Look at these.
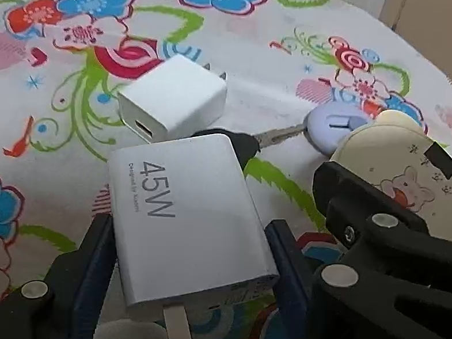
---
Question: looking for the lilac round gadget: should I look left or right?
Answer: right

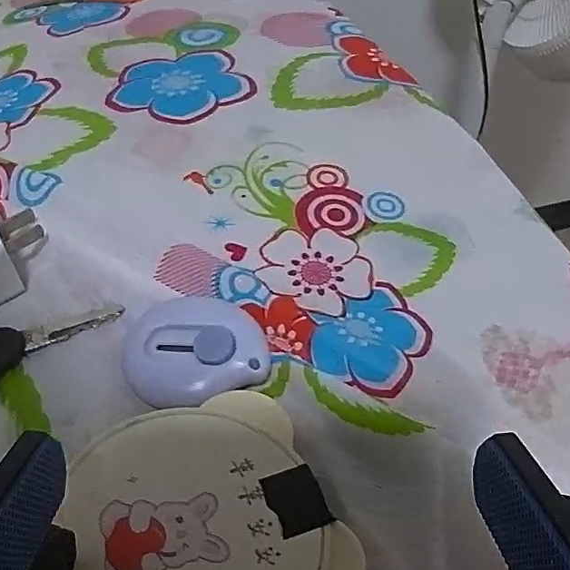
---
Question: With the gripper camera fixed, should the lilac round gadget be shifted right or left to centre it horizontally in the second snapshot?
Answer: right

